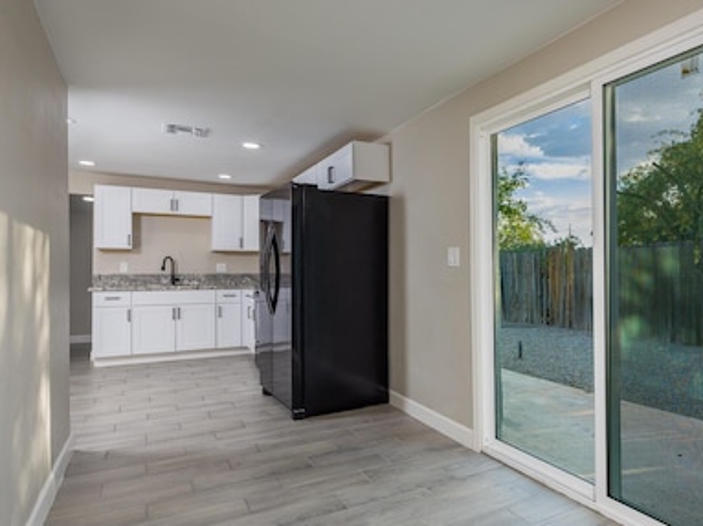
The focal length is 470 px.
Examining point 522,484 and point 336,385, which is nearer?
point 522,484

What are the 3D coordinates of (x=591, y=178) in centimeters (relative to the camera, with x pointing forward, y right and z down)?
(219, 121, -42)

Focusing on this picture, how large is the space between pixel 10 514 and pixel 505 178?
9.35ft

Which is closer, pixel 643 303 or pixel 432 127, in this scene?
pixel 643 303

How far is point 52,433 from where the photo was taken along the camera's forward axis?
9.01ft

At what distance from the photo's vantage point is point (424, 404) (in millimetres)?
3598

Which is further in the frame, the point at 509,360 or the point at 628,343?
the point at 509,360

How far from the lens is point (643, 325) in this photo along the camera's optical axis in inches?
77.2

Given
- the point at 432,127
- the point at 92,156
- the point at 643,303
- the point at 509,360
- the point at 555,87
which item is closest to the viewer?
the point at 643,303

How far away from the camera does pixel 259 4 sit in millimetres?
2291

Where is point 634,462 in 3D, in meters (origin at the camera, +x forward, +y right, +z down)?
(1.99, 1.32, 0.94)

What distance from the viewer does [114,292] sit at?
20.4ft

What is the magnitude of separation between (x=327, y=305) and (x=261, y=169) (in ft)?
8.52

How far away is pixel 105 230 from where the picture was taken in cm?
637

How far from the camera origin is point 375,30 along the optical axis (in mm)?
2462

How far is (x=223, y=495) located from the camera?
2.58 meters

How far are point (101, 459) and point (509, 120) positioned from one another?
130 inches

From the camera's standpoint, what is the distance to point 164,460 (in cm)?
309

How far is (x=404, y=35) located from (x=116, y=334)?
5.22 m

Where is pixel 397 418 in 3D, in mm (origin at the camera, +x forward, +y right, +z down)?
(3721, 400, 1255)

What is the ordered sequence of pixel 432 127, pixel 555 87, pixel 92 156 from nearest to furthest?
pixel 555 87, pixel 432 127, pixel 92 156

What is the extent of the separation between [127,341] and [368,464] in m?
4.38

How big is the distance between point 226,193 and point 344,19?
4938 mm
